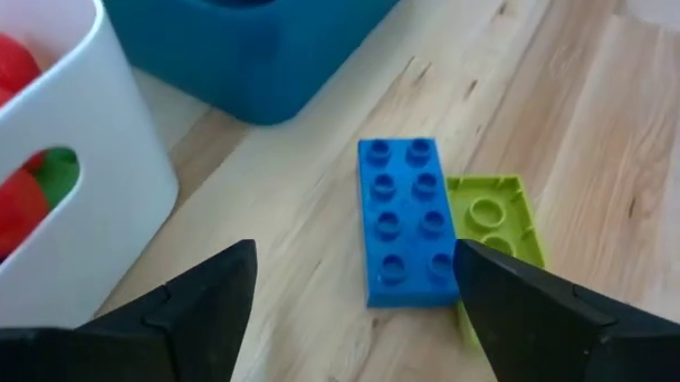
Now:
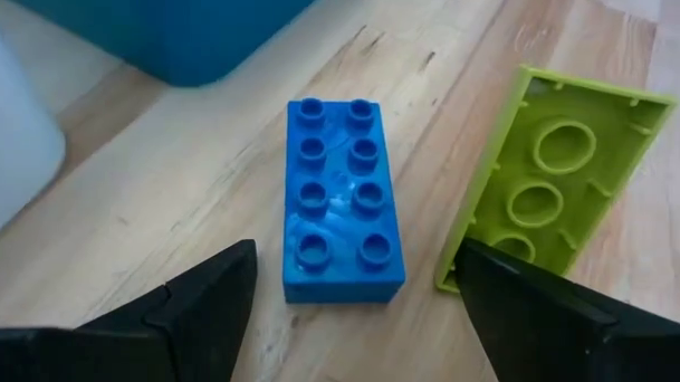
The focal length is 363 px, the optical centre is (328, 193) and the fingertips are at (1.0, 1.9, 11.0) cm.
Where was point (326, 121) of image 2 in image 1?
[392, 157]
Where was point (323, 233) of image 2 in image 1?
[399, 253]
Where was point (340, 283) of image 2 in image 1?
[414, 292]
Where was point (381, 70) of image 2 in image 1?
[430, 101]
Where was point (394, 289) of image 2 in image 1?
[458, 297]
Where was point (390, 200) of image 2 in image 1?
[450, 224]
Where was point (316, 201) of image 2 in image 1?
[391, 227]
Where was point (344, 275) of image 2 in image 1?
[417, 286]
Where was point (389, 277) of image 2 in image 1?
[453, 287]
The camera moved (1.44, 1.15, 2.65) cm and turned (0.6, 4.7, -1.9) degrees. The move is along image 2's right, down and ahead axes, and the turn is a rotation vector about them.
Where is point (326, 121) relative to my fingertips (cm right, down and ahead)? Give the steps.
In image 1: (392, 157)
Lens distortion: small
Corrected for the turn = (392, 157) rotated by (-0.6, -4.7, 1.9) degrees = (363, 163)
Disparity in y = 163 - 121 = 42 px
Pixels from centre = 163 - 193 = -30 px
Depth = (focal length * move down - pixels from centre * move ahead) / disparity = (363 * 1.15 - (-30) * 2.65) / 42 = (417.45 - (-79.5)) / 42 = 496.95 / 42 = 11.8 cm
Right of the camera = (x - centre x) * depth / focal length = (326 - 328) * 11.8 / 363 = -0.1 cm
Down from the camera = (y - centre y) * depth / focal length = (121 - 193) * 11.8 / 363 = -2.3 cm
From the fingertips = (right, down, depth) - fingertips = (-0.1, -2.3, 11.8) - (1.0, 1.9, 11.0) = (-1.1, -4.2, 0.8) cm
Between the fingers? no
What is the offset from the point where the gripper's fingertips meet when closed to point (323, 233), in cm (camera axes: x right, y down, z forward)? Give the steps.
In image 1: (399, 253)
Lens distortion: small
Corrected for the turn = (399, 253) rotated by (-0.6, -4.7, 1.9) degrees = (367, 258)
Disparity in x = 367 - 323 = 44 px
Pixels from centre = 367 - 328 = 39 px
Depth = (focal length * move right - pixels from centre * move ahead) / disparity = (363 * 1.44 - 39 * 2.65) / 44 = (522.72 - 103.35) / 44 = 419.37 / 44 = 9.5 cm
Right of the camera = (x - centre x) * depth / focal length = (323 - 328) * 9.5 / 363 = -0.1 cm
Down from the camera = (y - centre y) * depth / focal length = (233 - 193) * 9.5 / 363 = 1.0 cm
From the fingertips = (right, down, depth) - fingertips = (-0.1, 1.0, 9.5) - (1.0, 1.9, 11.0) = (-1.1, -0.9, -1.5) cm
Between the fingers? maybe
